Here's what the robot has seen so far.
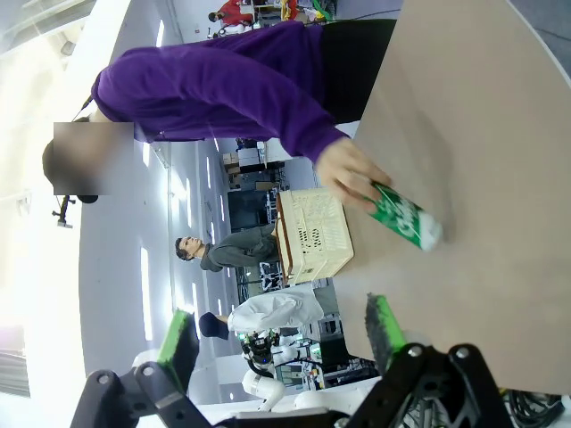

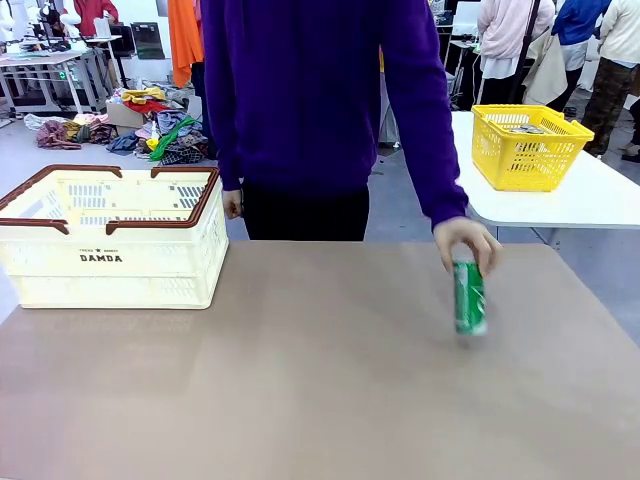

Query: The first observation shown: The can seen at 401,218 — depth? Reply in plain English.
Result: The estimated depth of the can seen at 401,218 from the camera is 45.9 centimeters.
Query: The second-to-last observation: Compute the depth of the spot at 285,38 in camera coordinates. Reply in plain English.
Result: In camera coordinates, the spot at 285,38 has a depth of 75.2 centimeters.
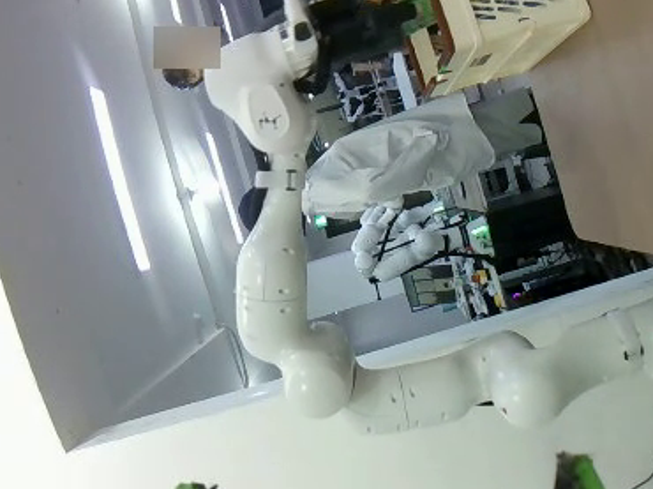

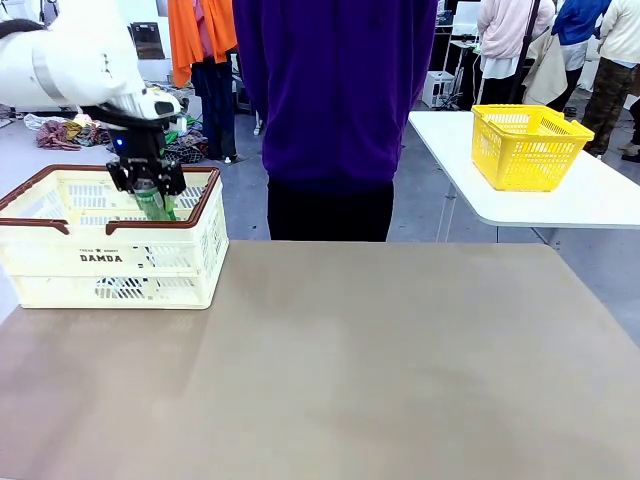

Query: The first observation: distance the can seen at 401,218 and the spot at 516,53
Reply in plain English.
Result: The actual distance between the can seen at 401,218 and the spot at 516,53 is close to 28.6 centimeters.
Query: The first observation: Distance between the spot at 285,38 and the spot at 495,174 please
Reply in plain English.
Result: The 3D distance between the spot at 285,38 and the spot at 495,174 comes to 64.9 centimeters.
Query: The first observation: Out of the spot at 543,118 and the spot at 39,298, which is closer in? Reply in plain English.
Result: The nearer to the camera, of the spot at 543,118 and the spot at 39,298, is the spot at 543,118.
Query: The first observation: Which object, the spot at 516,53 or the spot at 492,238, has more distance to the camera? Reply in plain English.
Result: Of the spot at 516,53 and the spot at 492,238, the one sitting further away is the spot at 492,238.
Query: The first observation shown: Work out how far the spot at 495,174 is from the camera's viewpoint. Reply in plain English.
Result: From where the picture was taken, the spot at 495,174 is about 33.1 centimeters away.
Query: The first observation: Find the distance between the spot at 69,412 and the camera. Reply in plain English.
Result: Looking through the camera, the spot at 69,412 is about 179.4 centimeters away.
